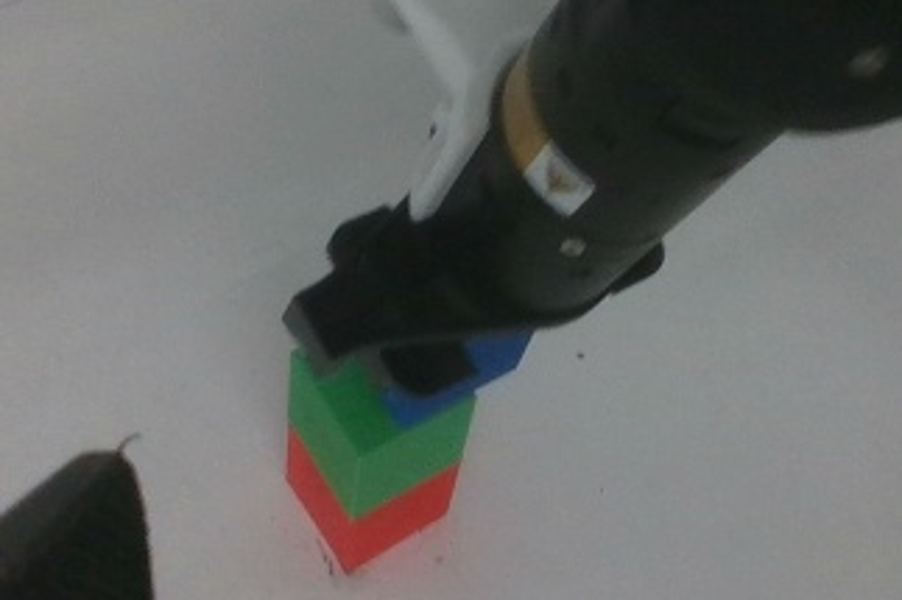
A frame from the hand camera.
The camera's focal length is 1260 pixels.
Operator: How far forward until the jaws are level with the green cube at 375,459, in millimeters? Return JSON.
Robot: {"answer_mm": 285}
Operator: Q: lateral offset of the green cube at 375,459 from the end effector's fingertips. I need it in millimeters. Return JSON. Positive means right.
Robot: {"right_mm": -45}
